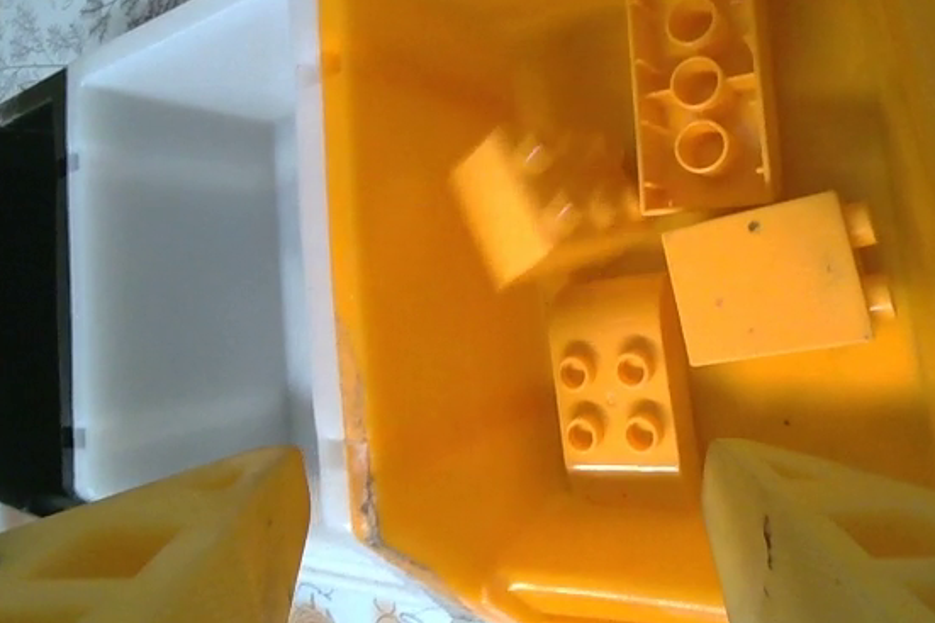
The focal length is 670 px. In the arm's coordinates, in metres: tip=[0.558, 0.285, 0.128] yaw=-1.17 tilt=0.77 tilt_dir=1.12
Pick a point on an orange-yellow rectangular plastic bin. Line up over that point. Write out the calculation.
Orange-yellow rectangular plastic bin: at (336, 238)
Spot straight below the gripper: (693, 389)
Error right in the image ~ -0.060 m
Error up in the image ~ 0.038 m
Image right, in the arm's axes = (cos(yaw), sin(yaw)) = (cos(-1.17), sin(-1.17)) = (0.390, -0.921)
Image up, in the arm's axes = (-sin(yaw), cos(yaw)) = (0.921, 0.390)
Move = error right * image right + error up * image up = -0.060 * (0.390, -0.921) + 0.038 * (0.921, 0.390) = (0.012, 0.070) m
Target = tip + move = (0.558, 0.285) + (0.012, 0.070) = (0.570, 0.355) m
Length of the move = sqrt(0.012**2 + 0.070**2) = 0.071 m
Lined up before moving (within 0.02 m)? 0.071 >= 0.02, so no
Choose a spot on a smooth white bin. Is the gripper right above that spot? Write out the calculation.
Smooth white bin: at (187, 272)
Spot straight below the gripper: (693, 389)
Error right in the image ~ -0.174 m
Error up in the image ~ 0.035 m
Image right, in the arm's axes = (cos(yaw), sin(yaw)) = (cos(-1.17), sin(-1.17)) = (0.390, -0.921)
Image up, in the arm's axes = (-sin(yaw), cos(yaw)) = (0.921, 0.390)
Move = error right * image right + error up * image up = -0.174 * (0.390, -0.921) + 0.035 * (0.921, 0.390) = (-0.036, 0.174) m
Target = tip + move = (0.558, 0.285) + (-0.036, 0.174) = (0.522, 0.459) m
Length of the move = sqrt((-0.036)**2 + 0.174**2) = 0.178 m
Lined up (within 0.02 m)? 0.178 >= 0.02, so no
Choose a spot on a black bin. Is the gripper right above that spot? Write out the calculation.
Black bin: at (0, 306)
Spot straight below the gripper: (693, 389)
Error right in the image ~ -0.296 m
Error up in the image ~ 0.023 m
Image right, in the arm's axes = (cos(yaw), sin(yaw)) = (cos(-1.17), sin(-1.17)) = (0.390, -0.921)
Image up, in the arm's axes = (-sin(yaw), cos(yaw)) = (0.921, 0.390)
Move = error right * image right + error up * image up = -0.296 * (0.390, -0.921) + 0.023 * (0.921, 0.390) = (-0.094, 0.282) m
Target = tip + move = (0.558, 0.285) + (-0.094, 0.282) = (0.464, 0.567) m
Length of the move = sqrt((-0.094)**2 + 0.282**2) = 0.297 m
Lined up (within 0.02 m)? 0.297 >= 0.02, so no
